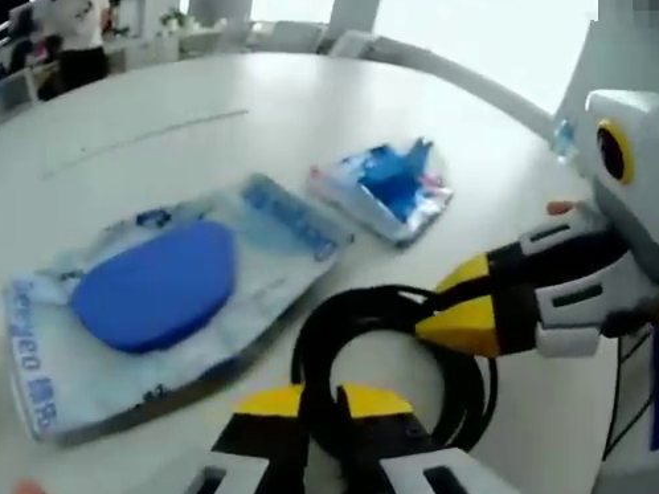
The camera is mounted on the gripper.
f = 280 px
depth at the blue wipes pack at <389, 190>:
8.8 in
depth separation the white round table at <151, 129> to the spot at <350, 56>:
34.8 in
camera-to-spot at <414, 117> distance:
19.8 in
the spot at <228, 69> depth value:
22.2 in
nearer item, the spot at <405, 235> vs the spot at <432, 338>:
the spot at <432, 338>
